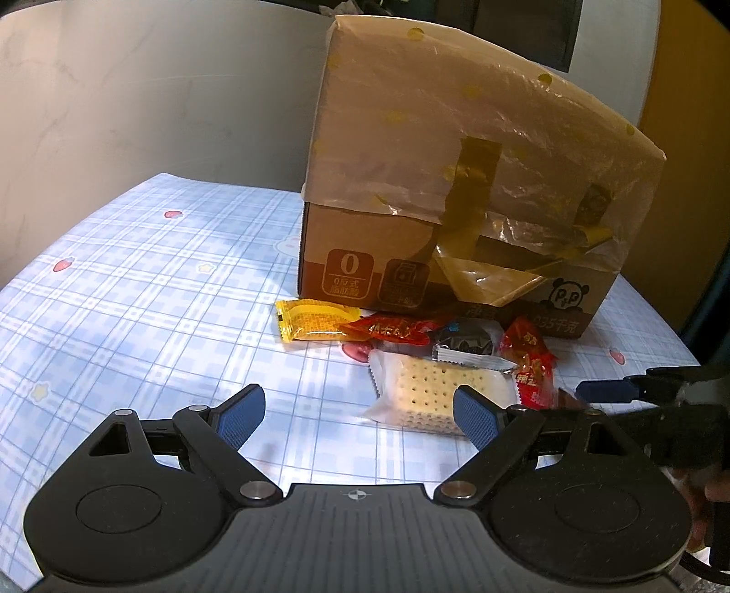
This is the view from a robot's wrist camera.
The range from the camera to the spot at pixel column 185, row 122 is seven hundred fifty-three millimetres.
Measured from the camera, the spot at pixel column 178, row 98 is six hundred ninety-six millimetres away.
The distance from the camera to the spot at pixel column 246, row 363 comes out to two hundred millimetres.
